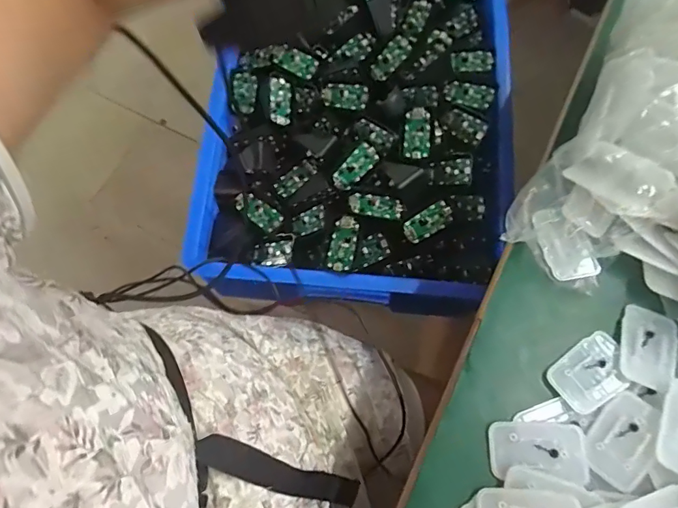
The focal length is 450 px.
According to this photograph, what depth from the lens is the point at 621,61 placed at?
0.420 m

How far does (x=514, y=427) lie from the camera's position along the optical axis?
0.371 m

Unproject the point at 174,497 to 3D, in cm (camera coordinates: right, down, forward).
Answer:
(-8.5, 12.5, 22.9)

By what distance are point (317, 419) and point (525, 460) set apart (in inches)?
8.14

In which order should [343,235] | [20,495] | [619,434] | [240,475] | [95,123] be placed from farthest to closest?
[95,123] > [343,235] > [619,434] > [240,475] > [20,495]

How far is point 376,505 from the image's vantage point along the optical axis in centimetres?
45.5

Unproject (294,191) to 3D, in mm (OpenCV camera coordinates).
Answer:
(-59, -82, 592)

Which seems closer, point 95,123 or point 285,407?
point 285,407

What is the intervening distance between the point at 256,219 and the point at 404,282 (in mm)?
201

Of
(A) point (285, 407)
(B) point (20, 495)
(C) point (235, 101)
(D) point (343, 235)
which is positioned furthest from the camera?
(C) point (235, 101)

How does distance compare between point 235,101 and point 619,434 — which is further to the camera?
point 235,101

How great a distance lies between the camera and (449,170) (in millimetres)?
592

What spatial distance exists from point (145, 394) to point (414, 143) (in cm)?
45.4

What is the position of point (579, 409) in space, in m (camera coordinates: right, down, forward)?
(0.191, 0.124, 0.376)

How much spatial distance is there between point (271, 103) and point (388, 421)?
16.45 inches

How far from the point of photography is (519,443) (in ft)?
1.201

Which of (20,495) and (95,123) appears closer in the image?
(20,495)

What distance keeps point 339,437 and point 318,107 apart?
0.419m

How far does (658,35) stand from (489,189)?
235 mm

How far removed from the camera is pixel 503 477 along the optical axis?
357mm

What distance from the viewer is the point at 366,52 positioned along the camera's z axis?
0.634 metres

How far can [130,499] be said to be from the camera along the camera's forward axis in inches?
7.71

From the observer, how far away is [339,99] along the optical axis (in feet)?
2.008
